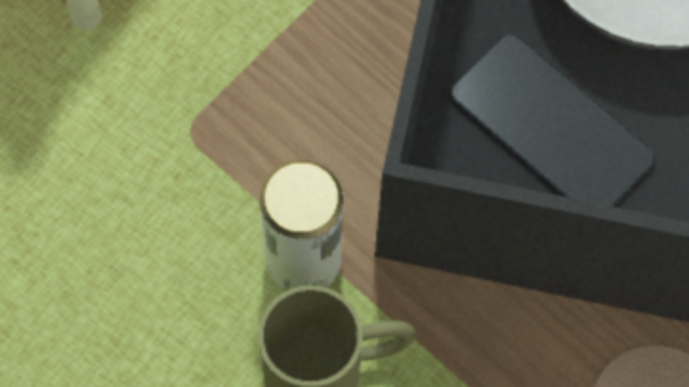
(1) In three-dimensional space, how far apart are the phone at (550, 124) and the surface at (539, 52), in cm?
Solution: 6
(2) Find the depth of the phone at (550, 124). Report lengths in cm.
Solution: 127
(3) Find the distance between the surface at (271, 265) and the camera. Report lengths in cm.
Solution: 120
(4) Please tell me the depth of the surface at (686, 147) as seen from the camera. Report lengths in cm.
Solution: 128
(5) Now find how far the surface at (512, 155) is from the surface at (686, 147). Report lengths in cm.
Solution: 12
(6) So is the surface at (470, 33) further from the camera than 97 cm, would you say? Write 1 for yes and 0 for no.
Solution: 1
